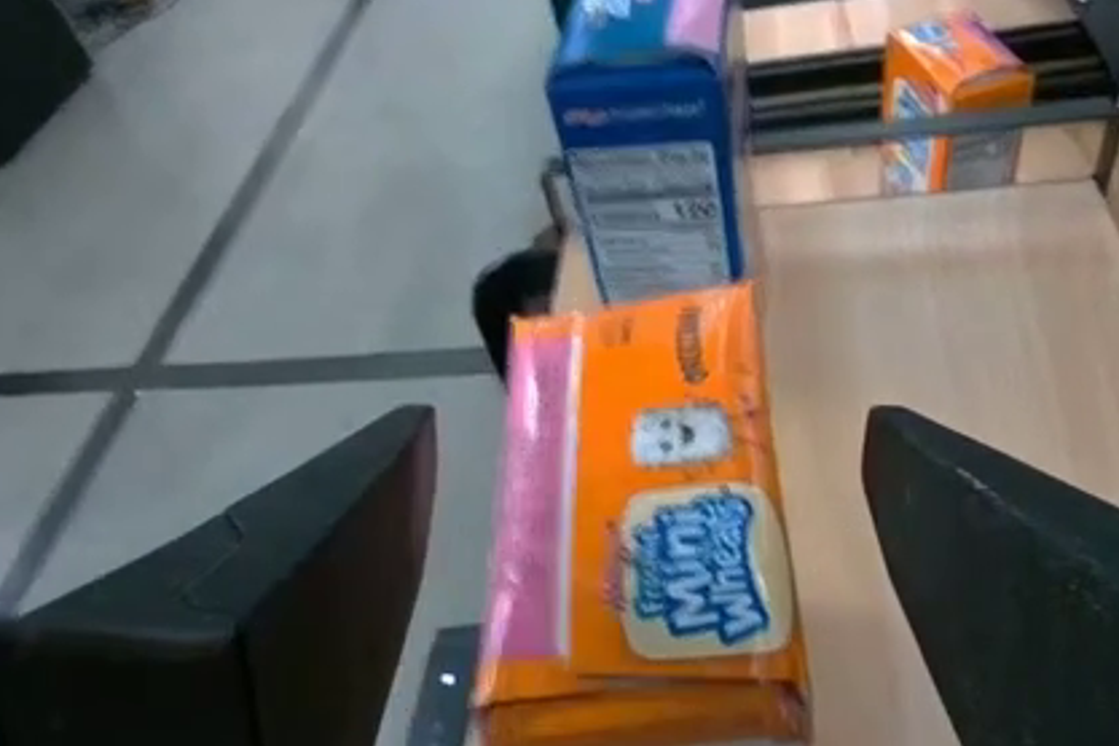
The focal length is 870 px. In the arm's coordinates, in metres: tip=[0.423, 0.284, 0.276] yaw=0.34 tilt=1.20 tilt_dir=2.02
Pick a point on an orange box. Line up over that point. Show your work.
Orange box: at (640, 677)
Where the gripper would land: (679, 494)
Error right in the picture ~ -0.007 m
Error up in the picture ~ -0.023 m
Picture right, in the arm's axes = (cos(yaw), sin(yaw)) = (cos(0.34), sin(0.34)) = (0.943, 0.333)
Picture up, in the arm's axes = (-sin(yaw), cos(yaw)) = (-0.333, 0.943)
Move = error right * picture right + error up * picture up = -0.007 * (0.943, 0.333) + (-0.023) * (-0.333, 0.943) = (0.001, -0.024) m
Target = tip + move = (0.423, 0.284) + (0.001, -0.024) = (0.424, 0.260) m
Length of the move = sqrt(0.001**2 + (-0.024)**2) = 0.024 m
Lined up before moving (within 0.02 m)? 0.024 >= 0.02, so no
